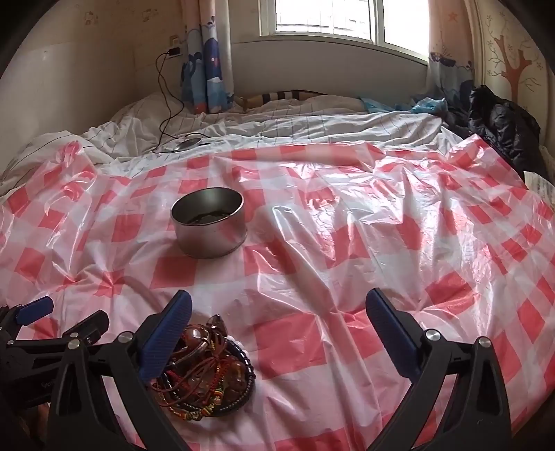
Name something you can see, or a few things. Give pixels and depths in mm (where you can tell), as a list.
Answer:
- dark jacket (502, 128)
- window (330, 20)
- tin (210, 226): 230 mm
- blue patterned curtain (205, 80): 725 mm

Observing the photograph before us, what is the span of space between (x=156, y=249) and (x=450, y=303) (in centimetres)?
37.2

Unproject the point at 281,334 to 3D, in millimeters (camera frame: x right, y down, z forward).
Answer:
(2, 88, 169)

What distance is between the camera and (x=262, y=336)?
17.1cm

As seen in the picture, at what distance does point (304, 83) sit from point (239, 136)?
0.599 metres

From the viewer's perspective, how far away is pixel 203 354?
5.44 inches

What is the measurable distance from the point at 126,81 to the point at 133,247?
1191mm

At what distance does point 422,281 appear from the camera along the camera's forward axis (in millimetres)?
201

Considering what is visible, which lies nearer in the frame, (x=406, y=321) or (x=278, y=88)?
(x=406, y=321)

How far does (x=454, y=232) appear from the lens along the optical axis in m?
0.244

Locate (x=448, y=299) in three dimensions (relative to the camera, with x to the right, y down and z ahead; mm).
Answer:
(189, 74, 174)

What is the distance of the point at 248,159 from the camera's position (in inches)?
18.40

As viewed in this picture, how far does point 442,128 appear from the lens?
2.118 feet

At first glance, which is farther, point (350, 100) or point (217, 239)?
point (350, 100)

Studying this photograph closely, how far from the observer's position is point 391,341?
2.96 inches

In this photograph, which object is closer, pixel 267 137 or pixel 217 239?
pixel 217 239

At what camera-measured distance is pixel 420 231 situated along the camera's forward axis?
0.825 feet

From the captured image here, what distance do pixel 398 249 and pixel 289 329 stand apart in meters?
0.164
